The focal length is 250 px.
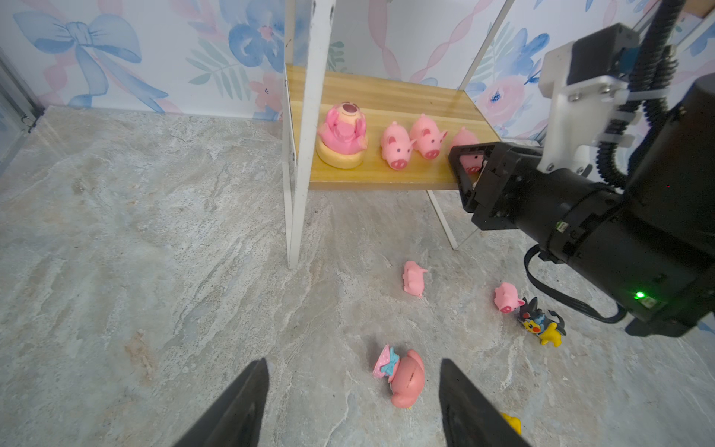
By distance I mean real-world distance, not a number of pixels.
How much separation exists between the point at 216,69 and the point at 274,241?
32.2cm

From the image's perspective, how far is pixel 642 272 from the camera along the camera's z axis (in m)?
0.15

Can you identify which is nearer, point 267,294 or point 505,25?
point 267,294

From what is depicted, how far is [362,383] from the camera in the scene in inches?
11.64

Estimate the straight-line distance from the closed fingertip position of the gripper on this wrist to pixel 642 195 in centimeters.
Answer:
18.0

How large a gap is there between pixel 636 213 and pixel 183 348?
0.40 metres

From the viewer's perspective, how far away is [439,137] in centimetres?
27.6

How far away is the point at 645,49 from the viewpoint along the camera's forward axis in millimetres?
147

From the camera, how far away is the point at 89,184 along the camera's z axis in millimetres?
348

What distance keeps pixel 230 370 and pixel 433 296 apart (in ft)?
0.93

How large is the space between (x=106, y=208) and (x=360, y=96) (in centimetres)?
36.8

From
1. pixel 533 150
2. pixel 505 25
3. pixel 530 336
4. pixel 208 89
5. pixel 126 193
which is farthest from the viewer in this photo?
pixel 505 25

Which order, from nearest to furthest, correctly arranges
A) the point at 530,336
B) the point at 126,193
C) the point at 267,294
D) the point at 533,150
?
the point at 533,150
the point at 267,294
the point at 126,193
the point at 530,336

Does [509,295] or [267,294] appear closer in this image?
[267,294]

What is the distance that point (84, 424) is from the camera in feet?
0.74

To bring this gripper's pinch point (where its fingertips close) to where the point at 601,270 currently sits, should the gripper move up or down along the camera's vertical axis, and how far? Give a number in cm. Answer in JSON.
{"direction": "up", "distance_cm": 2.4}

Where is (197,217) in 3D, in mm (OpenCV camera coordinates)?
(-222, -13, 359)

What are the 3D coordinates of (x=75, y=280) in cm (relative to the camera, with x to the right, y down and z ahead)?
(-31.6, 5.6, 28.4)

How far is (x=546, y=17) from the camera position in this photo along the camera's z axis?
0.52 meters

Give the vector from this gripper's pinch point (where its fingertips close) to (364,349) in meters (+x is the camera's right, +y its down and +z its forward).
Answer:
(0.015, 0.094, 0.221)

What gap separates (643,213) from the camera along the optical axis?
140mm

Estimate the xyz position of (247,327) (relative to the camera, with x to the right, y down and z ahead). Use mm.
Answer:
(-125, 112, 299)

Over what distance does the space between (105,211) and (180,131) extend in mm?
174

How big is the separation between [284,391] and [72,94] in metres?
0.57

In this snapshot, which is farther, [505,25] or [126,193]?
[505,25]

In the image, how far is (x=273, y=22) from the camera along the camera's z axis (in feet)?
1.36

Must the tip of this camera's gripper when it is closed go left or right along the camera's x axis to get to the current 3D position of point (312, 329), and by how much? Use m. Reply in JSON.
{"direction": "left", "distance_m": 0.050}
